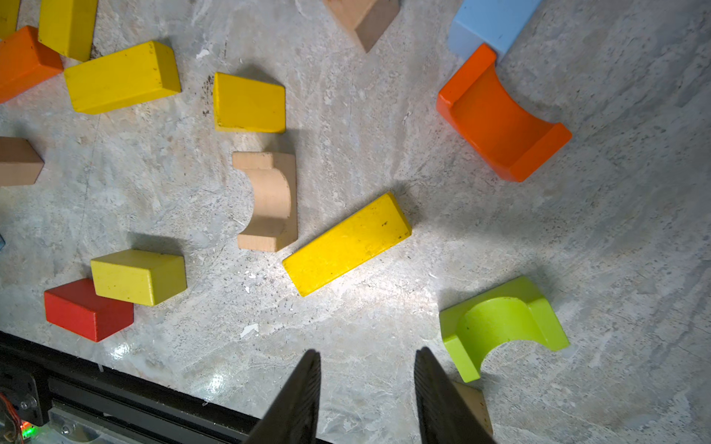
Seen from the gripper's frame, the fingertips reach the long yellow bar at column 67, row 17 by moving 22 centimetres to the left, 13 centimetres up and 16 centimetres forward.
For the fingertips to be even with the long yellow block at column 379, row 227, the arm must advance 8 centimetres.
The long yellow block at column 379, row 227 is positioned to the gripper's right.
